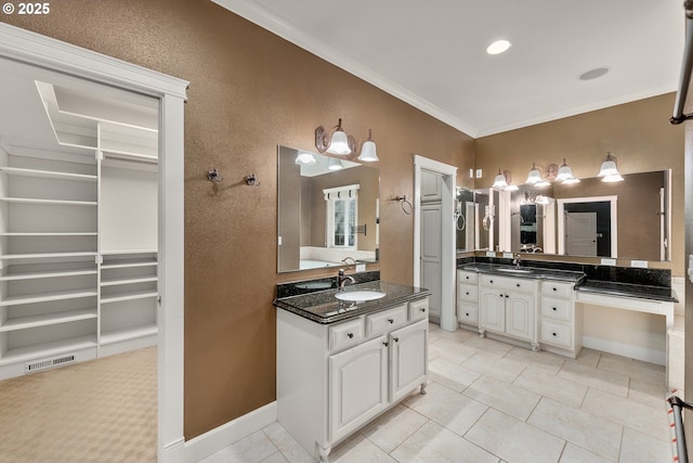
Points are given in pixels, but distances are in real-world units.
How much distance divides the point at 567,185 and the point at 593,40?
177 cm

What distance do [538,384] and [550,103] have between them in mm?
3100

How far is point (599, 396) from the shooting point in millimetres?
2439

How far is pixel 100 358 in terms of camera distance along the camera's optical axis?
10.3ft

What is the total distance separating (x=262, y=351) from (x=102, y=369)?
2.11 metres

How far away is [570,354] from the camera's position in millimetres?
3164

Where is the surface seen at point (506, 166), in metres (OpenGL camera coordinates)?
(2.28, 0.93, -4.07)

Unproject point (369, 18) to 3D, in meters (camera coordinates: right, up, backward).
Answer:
(0.17, 1.55, -2.08)

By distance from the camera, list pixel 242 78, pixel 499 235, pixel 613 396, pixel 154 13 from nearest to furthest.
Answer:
1. pixel 154 13
2. pixel 242 78
3. pixel 613 396
4. pixel 499 235

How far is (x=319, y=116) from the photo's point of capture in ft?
7.95

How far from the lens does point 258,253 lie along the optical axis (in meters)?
2.05

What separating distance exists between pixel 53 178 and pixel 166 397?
3.07 meters

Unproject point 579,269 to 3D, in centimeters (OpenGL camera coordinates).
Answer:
(285, -46, -348)

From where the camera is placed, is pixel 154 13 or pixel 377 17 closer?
pixel 154 13

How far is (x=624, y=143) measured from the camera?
3.18 meters

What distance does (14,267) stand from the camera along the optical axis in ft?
9.93

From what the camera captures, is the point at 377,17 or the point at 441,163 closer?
the point at 377,17

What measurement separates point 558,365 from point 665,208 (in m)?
1.95

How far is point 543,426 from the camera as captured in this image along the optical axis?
6.77ft

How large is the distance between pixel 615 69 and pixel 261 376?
408cm

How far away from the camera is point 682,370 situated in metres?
2.44

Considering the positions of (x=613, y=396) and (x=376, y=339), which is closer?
(x=376, y=339)

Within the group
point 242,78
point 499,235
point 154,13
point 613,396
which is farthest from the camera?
point 499,235
